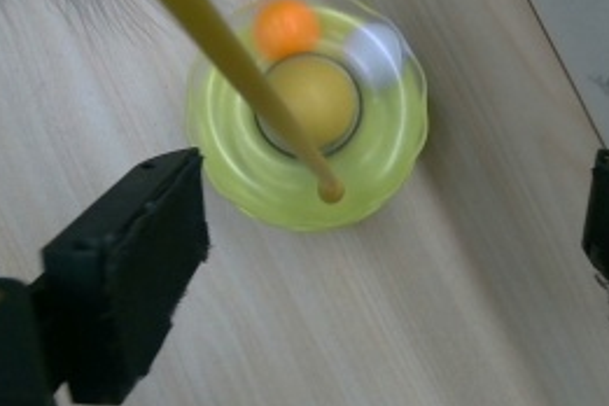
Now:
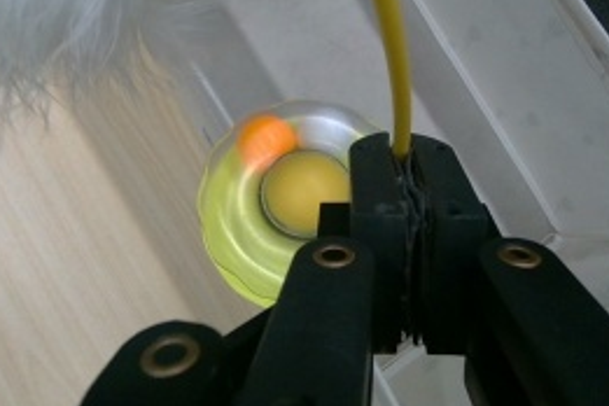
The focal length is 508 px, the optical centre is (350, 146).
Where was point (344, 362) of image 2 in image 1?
on the gripper
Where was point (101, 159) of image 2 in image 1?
out of view
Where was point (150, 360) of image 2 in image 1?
on the gripper
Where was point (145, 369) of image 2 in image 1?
on the gripper
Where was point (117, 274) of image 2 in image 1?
hidden
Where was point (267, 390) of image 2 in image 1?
on the gripper
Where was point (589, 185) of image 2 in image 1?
out of view
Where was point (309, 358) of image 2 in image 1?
on the gripper
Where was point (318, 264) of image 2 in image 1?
on the gripper
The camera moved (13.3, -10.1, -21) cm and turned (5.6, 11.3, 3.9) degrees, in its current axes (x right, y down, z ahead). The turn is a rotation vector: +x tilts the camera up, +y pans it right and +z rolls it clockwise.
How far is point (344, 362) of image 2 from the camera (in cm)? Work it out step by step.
In image 1: it moves with the camera, so can't triangulate
Depth ~ 5.5 cm
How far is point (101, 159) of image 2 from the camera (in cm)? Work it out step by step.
In image 1: out of view, so can't triangulate
Depth ~ 44.8 cm
